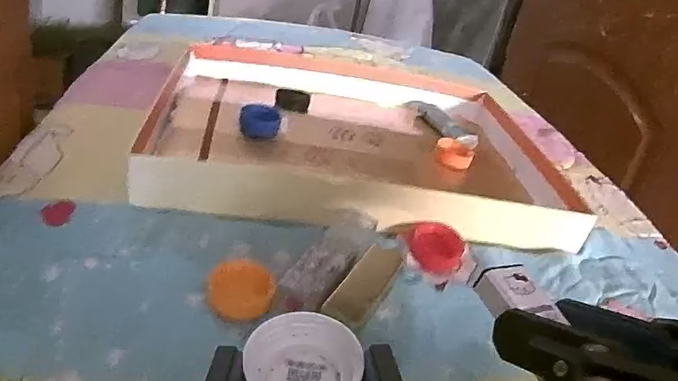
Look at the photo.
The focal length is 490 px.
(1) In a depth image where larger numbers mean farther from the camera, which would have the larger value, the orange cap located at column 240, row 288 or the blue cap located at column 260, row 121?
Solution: the blue cap
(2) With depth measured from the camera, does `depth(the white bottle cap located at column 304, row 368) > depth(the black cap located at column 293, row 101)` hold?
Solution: no
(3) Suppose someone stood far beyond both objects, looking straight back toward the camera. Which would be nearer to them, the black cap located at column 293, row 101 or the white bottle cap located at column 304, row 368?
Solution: the black cap
